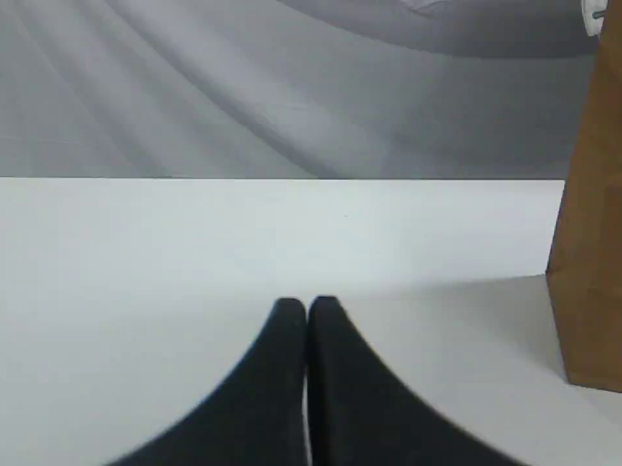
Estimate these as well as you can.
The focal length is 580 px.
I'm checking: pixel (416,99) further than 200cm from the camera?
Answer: nope
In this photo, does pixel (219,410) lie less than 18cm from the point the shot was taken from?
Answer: yep
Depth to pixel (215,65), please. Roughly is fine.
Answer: ~104cm
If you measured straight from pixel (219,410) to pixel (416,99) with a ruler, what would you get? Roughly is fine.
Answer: ~107cm
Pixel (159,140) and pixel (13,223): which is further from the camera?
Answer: pixel (159,140)
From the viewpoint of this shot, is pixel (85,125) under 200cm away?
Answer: yep
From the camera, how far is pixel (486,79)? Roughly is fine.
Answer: ~107cm
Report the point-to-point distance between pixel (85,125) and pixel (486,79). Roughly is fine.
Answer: ~74cm
